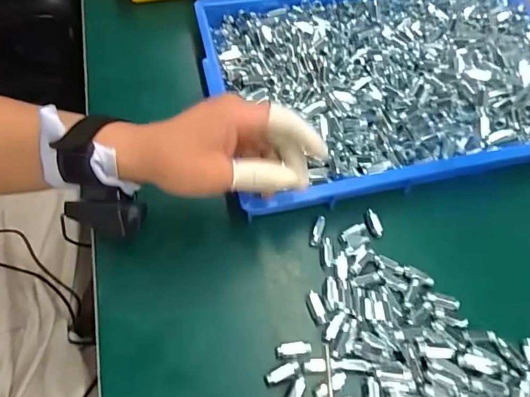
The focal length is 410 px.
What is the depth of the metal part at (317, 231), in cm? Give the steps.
Edge pixels: (322, 215), (313, 247)
Real size ~ 3.1 cm
Size in pixels = sqrt((322 - 313)**2 + (247 - 215)**2) = 33 px
Distance = focal length * real size / size in pixels = 410 * 3.1 / 33 = 38.5 cm
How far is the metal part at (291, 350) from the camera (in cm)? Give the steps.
Edge pixels: (275, 352), (311, 346)
Real size ~ 3.0 cm
Size in pixels = sqrt((311 - 275)**2 + (352 - 346)**2) = 36 px
Distance = focal length * real size / size in pixels = 410 * 3.0 / 36 = 34.2 cm
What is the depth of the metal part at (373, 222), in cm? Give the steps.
Edge pixels: (367, 209), (380, 238)
Real size ~ 3.1 cm
Size in pixels = sqrt((380 - 367)**2 + (238 - 209)**2) = 32 px
Distance = focal length * real size / size in pixels = 410 * 3.1 / 32 = 39.7 cm
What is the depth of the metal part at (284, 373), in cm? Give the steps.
Edge pixels: (264, 381), (299, 365)
Real size ~ 3.1 cm
Size in pixels = sqrt((299 - 264)**2 + (381 - 365)**2) = 38 px
Distance = focal length * real size / size in pixels = 410 * 3.1 / 38 = 33.4 cm
